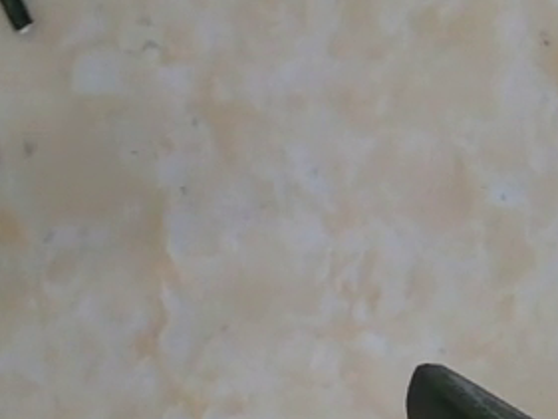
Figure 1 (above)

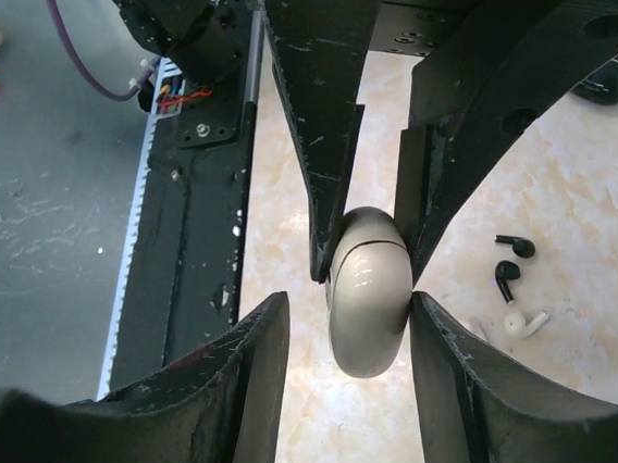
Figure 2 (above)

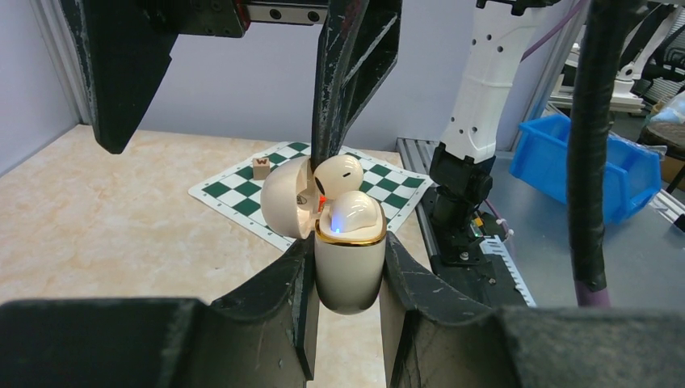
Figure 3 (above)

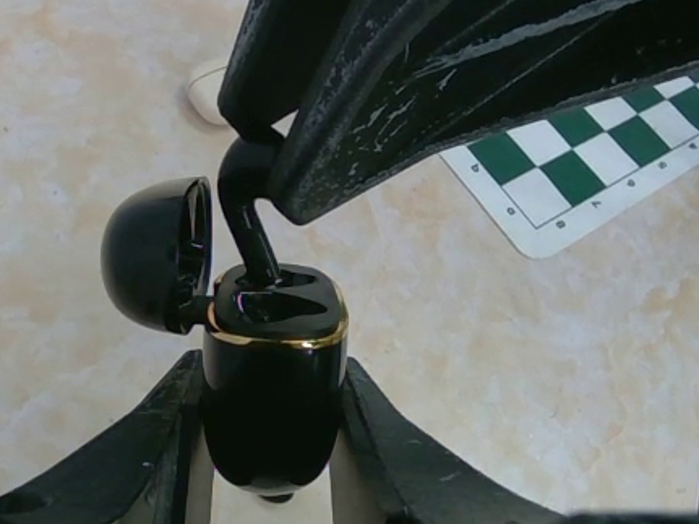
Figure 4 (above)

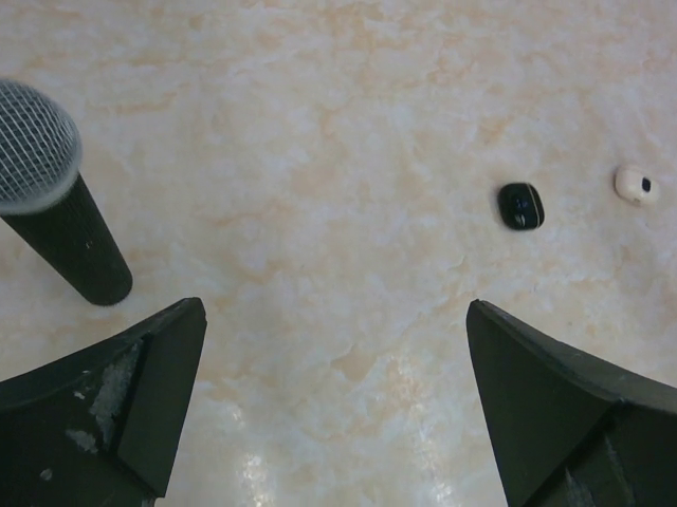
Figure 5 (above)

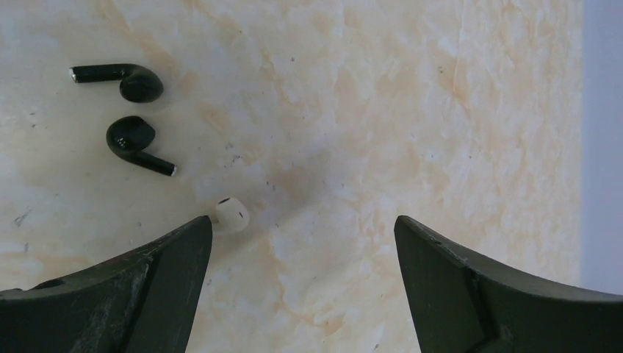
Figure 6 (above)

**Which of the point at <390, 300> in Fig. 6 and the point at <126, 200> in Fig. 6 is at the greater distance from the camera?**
It's the point at <390, 300> in Fig. 6.

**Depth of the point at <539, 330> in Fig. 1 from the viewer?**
About 36.9 cm from the camera.

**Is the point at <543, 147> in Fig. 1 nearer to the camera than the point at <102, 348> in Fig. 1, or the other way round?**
The point at <102, 348> in Fig. 1, by the look of it.

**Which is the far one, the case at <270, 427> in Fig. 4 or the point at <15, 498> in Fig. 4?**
It's the case at <270, 427> in Fig. 4.

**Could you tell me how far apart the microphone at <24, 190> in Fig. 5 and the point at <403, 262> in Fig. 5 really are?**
roughly 32.7 cm

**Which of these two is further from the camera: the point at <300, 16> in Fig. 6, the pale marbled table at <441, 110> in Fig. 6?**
The more distant is the pale marbled table at <441, 110> in Fig. 6.

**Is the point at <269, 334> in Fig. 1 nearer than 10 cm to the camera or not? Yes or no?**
No

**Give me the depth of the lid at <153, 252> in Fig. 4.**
The lid at <153, 252> in Fig. 4 sits about 10.7 cm away.

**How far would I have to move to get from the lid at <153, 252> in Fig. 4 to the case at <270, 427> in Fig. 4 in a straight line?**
Somewhere around 3.3 cm.

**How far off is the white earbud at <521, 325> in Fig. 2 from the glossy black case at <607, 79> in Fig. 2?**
Roughly 20.4 cm in a straight line.

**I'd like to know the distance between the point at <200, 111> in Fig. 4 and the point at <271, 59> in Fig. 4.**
I get 34.5 cm.

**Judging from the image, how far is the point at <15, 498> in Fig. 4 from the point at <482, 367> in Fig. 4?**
That's roughly 36.5 cm.

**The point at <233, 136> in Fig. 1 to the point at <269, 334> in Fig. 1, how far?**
My estimate is 6.9 cm.

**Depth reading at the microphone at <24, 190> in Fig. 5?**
Approximately 17.1 cm.

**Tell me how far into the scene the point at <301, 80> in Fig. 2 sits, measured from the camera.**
I'd estimate 9.6 cm.

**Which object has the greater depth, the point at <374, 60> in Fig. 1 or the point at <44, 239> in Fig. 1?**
the point at <374, 60> in Fig. 1

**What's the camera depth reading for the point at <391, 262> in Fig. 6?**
Depth: 24.6 cm.

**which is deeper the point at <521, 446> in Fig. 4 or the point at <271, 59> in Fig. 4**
The point at <521, 446> in Fig. 4 is deeper.

